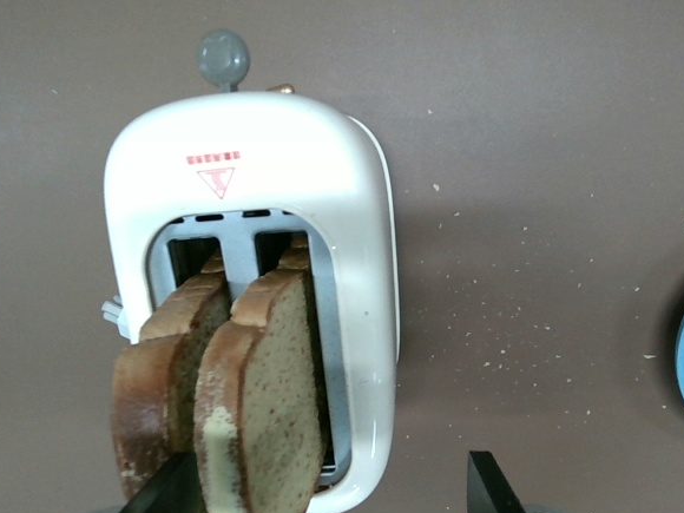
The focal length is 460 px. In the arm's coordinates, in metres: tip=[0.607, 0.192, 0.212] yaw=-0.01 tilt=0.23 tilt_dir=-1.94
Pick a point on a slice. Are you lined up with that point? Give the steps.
Slice: pixel (258, 436)
Where the gripper would land: (352, 379)
Gap right in the picture ≈ -0.027 m
Gap up in the picture ≈ 0.008 m (measured parallel to the ground, though from here the point appears below the landing spot)
Picture right, in the arm's axes = (cos(yaw), sin(yaw)) = (cos(-0.01), sin(-0.01)) = (1.000, -0.010)
Picture up, in the arm's axes = (-sin(yaw), cos(yaw)) = (0.010, 1.000)
Move = gap right × picture right + gap up × picture up = -0.027 × (1.000, -0.010) + 0.008 × (0.010, 1.000) = (-0.027, 0.008) m
New position = tip + move = (0.607, 0.192) + (-0.027, 0.008) = (0.580, 0.200) m
Length of the move = √((-0.027)² + 0.008²) = 0.028 m
Lined up (within 0.02 m)? 0.028 ≥ 0.02, so no
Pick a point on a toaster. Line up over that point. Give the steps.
Toaster: pixel (232, 171)
Where the gripper would land: (352, 379)
Gap right in the picture ≈ -0.049 m
Gap up in the picture ≈ 0.099 m
Picture right, in the arm's axes = (cos(yaw), sin(yaw)) = (cos(-0.01), sin(-0.01)) = (1.000, -0.010)
Picture up, in the arm's axes = (-sin(yaw), cos(yaw)) = (0.010, 1.000)
Move = gap right × picture right + gap up × picture up = -0.049 × (1.000, -0.010) + 0.099 × (0.010, 1.000) = (-0.048, 0.099) m
New position = tip + move = (0.607, 0.192) + (-0.048, 0.099) = (0.559, 0.291) m
Length of the move = √((-0.048)² + 0.099²) = 0.110 m
Lined up already (within 0.02 m)? 0.110 ≥ 0.02, so no
